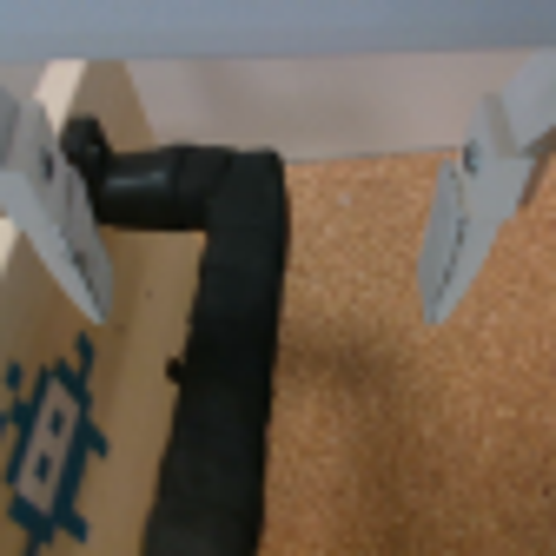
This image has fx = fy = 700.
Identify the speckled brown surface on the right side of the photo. It looks like a cork board or cork-covered surface.
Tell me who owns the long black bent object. I can't tell who owns it from the photo.
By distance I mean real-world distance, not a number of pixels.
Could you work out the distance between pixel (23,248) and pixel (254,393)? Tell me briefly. Straight-line distance, pixel (23,248) to pixel (254,393): 0.090 metres.
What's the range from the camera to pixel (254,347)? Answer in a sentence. From the viewpoint of this photo, pixel (254,347) is 0.206 metres away.
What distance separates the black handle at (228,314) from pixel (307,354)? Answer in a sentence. Measured in 3D, the distance from the black handle at (228,314) to pixel (307,354) is 0.179 metres.
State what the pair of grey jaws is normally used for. Gripping and picking up objects
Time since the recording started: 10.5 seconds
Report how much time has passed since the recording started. 10.5 seconds have passed since the recording started.
